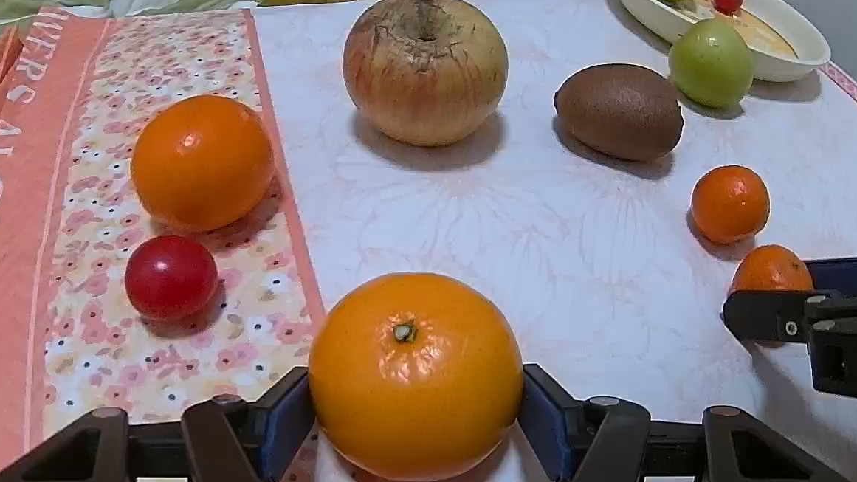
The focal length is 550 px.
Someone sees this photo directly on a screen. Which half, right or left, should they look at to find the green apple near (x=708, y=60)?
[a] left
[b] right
b
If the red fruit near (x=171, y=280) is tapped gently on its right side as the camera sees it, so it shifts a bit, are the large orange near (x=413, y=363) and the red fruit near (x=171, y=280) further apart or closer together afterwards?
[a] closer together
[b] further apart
b
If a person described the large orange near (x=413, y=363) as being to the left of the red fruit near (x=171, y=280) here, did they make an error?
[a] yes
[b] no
a
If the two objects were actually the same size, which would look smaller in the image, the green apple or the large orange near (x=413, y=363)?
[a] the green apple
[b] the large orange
a
